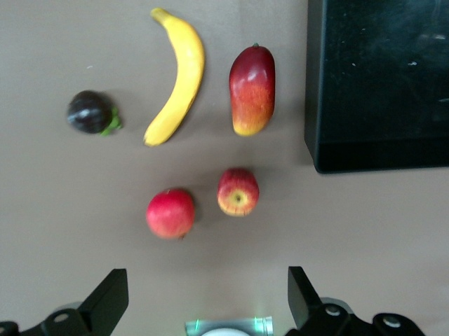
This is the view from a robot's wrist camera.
Which way is the yellow banana from the gripper, left or right? Answer: left
How far is the apple at (237, 194) laterally from where the fingertips are? Answer in centimeters. Answer: right 2.6 cm
Give the depth of the yellow banana relative to the camera. Answer in centimeters. Answer: approx. 35.2 cm
Compute the depth of the apple at (237, 194) in camera coordinates. Answer in centimeters. Answer: approx. 41.0 cm
camera view, up or down, to get the fingers pointed at the yellow banana Answer: up
